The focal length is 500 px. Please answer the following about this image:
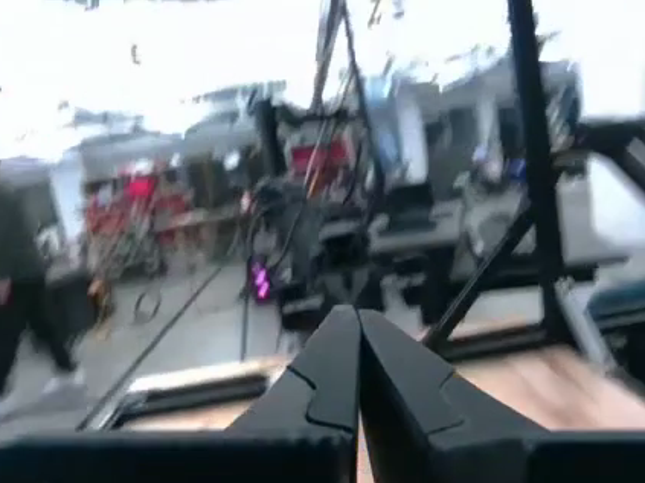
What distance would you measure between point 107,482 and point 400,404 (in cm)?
4.5

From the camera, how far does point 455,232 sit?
1127 mm

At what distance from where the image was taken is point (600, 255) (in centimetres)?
95.7

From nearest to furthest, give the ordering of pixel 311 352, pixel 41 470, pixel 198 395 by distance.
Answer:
pixel 41 470 → pixel 311 352 → pixel 198 395

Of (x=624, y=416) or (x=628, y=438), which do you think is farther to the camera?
(x=624, y=416)

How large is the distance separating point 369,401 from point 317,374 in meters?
0.02

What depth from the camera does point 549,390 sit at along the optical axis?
2.147 feet

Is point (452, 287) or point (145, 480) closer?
point (145, 480)

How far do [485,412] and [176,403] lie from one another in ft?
2.67

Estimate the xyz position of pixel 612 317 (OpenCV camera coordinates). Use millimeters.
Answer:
(461, 121, 792)

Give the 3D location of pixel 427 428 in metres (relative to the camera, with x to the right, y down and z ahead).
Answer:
(0.013, 0.023, 0.060)

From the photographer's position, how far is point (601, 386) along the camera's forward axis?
2.110 ft

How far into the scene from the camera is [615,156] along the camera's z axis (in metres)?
0.87

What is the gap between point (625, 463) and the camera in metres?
0.04

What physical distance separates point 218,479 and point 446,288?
1072 mm

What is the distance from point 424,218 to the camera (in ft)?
4.26

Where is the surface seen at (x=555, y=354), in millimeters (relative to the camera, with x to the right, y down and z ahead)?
(351, 170, 749)

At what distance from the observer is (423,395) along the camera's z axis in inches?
2.66

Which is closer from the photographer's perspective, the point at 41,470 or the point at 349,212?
the point at 41,470

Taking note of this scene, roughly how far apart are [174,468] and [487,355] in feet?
2.67

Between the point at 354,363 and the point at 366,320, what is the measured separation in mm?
22

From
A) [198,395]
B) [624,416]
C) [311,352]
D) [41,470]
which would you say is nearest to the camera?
[41,470]

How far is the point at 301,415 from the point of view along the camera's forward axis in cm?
6.1
